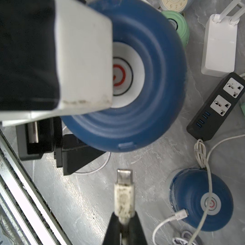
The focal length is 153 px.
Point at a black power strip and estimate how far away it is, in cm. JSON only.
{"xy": [215, 106], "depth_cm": 33.1}
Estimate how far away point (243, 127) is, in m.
0.352
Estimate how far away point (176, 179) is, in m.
0.269
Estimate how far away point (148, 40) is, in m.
0.072
